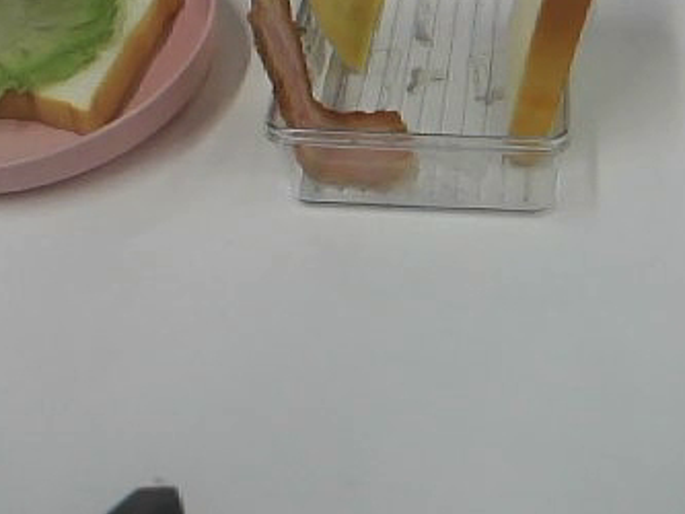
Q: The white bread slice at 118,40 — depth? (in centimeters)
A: 53.6cm.
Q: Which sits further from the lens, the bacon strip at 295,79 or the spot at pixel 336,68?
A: The spot at pixel 336,68.
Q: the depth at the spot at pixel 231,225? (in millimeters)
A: 481mm.
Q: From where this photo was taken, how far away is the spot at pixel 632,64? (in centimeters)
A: 52.8cm.
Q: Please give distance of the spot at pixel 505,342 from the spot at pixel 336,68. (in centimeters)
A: 18.8cm.
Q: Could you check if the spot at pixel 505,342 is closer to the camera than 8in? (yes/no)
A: No.
